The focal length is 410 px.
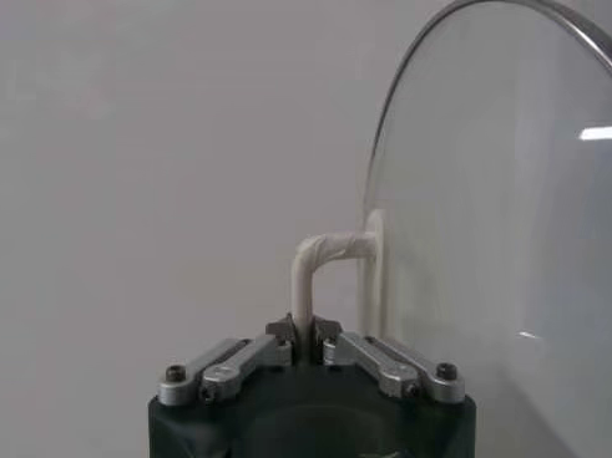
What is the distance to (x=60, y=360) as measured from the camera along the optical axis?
1.871 ft

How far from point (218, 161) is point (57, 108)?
239 millimetres

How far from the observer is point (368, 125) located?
1.705 feet

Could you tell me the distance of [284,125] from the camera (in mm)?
523

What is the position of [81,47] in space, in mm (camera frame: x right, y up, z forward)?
(-303, 244, 530)

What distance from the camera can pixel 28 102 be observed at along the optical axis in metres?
0.541

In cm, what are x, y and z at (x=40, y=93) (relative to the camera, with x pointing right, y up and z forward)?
(-36.7, 18.7, 53.8)

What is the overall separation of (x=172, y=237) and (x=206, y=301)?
0.325ft

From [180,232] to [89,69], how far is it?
0.252 meters

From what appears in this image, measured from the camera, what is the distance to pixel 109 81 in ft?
1.742

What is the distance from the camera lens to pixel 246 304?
1.799 feet

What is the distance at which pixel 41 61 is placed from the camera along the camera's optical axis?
535mm

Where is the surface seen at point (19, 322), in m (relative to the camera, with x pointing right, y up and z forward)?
(-0.420, -0.138, 0.567)

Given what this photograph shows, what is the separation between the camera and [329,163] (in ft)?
1.724

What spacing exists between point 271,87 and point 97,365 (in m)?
0.457

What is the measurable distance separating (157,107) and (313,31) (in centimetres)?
22.3

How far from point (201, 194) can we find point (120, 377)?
0.954 ft

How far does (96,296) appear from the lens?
21.97 inches
